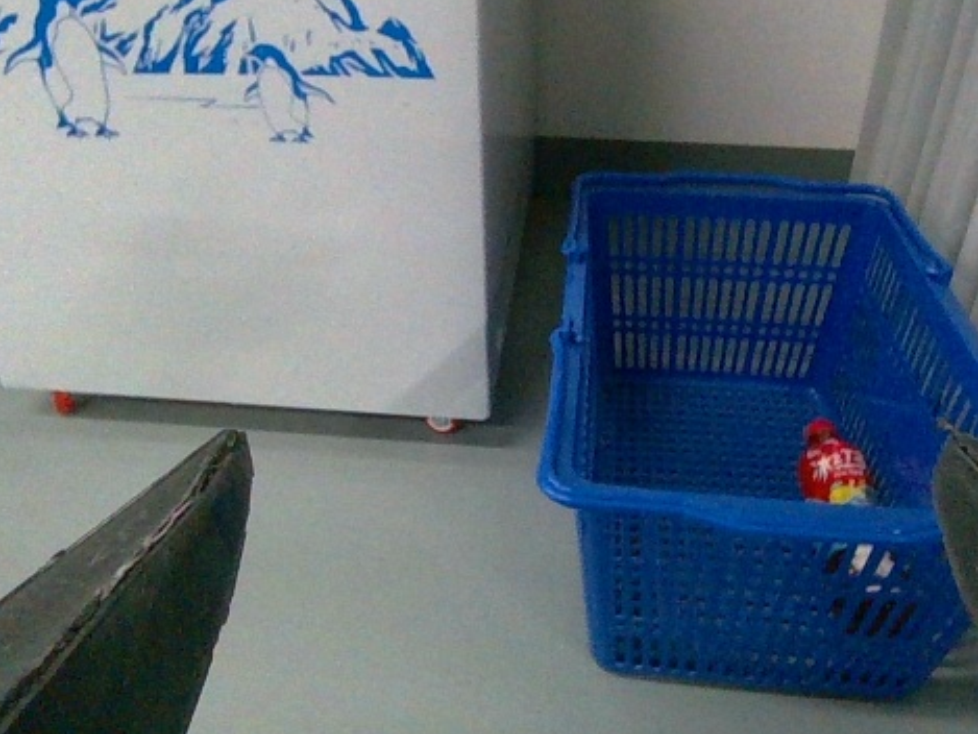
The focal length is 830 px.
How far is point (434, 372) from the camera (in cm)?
80.1
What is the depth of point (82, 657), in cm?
6.8
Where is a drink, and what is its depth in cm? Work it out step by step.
Position in the image: (833, 466)
Edges: (799, 460), (864, 460)
Apparent size = 864 − 799 = 65 px
Actual size ≈ 5.8 cm
Depth = focal length × actual size ÷ apparent size = 830 × 5.8 ÷ 65 = 74.1 cm
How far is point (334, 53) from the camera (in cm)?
64.8
